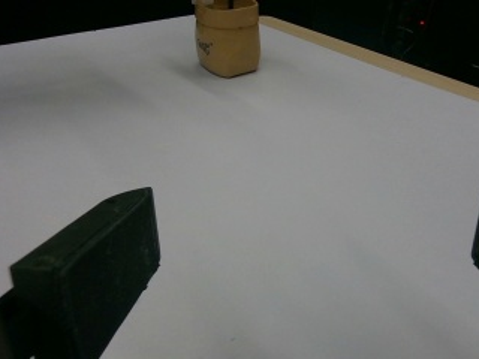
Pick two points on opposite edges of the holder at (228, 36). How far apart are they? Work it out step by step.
Real size ≈ 7.3 cm
Edges: (196, 39), (259, 36)
Size in pixels = √((259 - 196)² + (39 - 36)²) = 63 px
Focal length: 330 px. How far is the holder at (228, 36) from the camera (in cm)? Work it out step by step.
Distance = focal length × real size / size in pixels = 330 × 7.3 / 63 = 38.2 cm
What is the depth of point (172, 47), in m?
0.464
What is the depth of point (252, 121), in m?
0.315
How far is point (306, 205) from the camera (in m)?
0.231
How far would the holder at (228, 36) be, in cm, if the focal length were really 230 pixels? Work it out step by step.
Distance = focal length × real size / size in pixels = 230 × 7.3 / 63 = 26.7 cm
